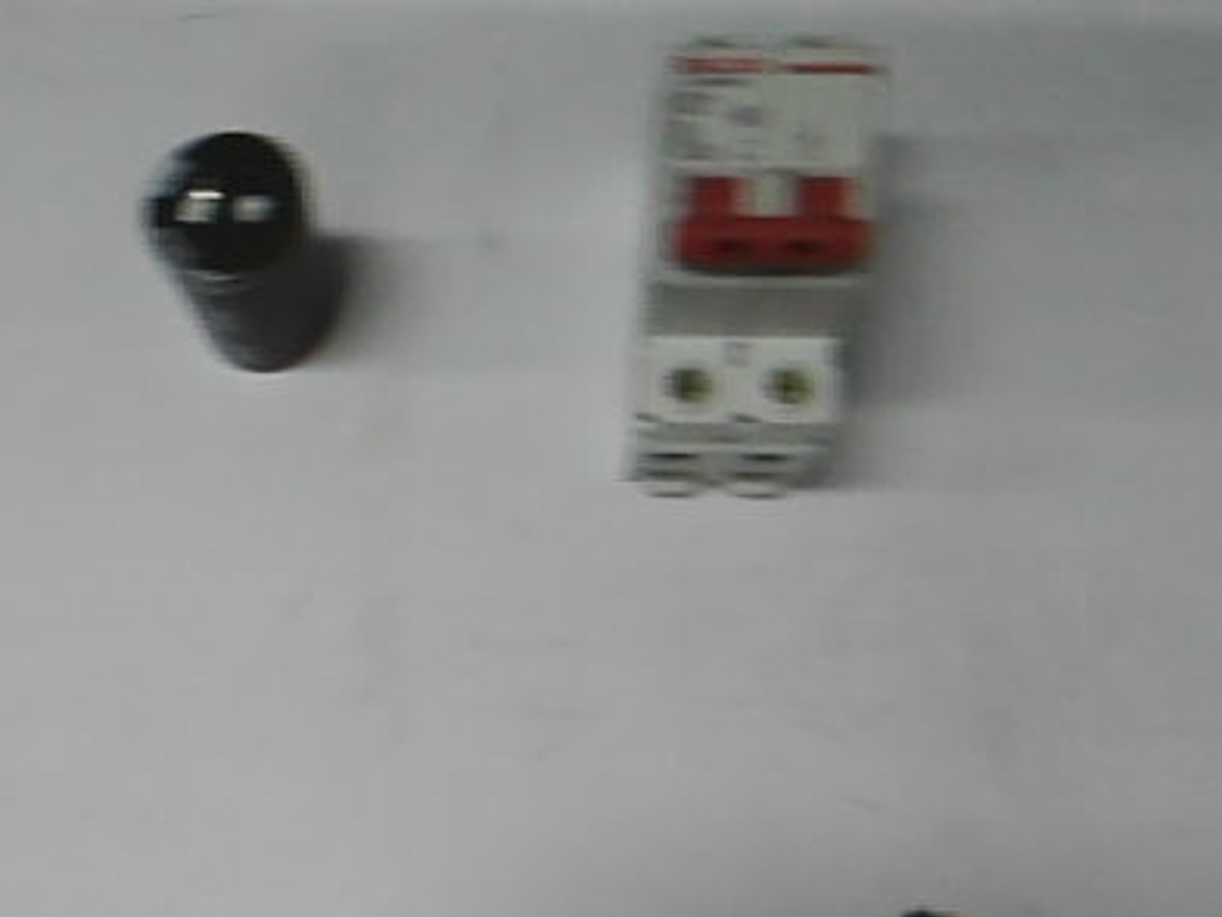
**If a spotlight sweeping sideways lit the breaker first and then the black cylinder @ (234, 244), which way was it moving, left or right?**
left

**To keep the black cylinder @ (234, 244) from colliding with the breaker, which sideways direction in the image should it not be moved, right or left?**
right

